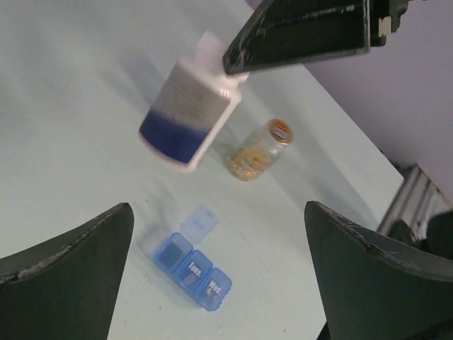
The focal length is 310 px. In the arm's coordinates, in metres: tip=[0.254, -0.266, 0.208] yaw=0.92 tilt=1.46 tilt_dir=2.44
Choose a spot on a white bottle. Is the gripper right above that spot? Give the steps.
White bottle: at (197, 100)
Going straight down, the gripper lands at: (132, 290)
Offset right in the picture ≈ -0.011 m (measured in the arm's xy plane; from this camera angle, the point appears right of the landing spot)
Offset up in the picture ≈ 0.079 m
Picture right, in the arm's axes = (cos(yaw), sin(yaw)) = (cos(0.92), sin(0.92)) = (0.606, 0.796)
Picture up, in the arm's axes = (-sin(yaw), cos(yaw)) = (-0.796, 0.606)
Move = offset right * picture right + offset up * picture up = -0.011 * (0.606, 0.796) + 0.079 * (-0.796, 0.606) = (-0.070, 0.039) m
Goal = tip + move = (0.254, -0.266) + (-0.070, 0.039) = (0.184, -0.227) m
Distance to move = sqrt((-0.070)^2 + 0.039^2) = 0.080 m
Lined up (within 0.02 m)? 0.080 >= 0.02, so no
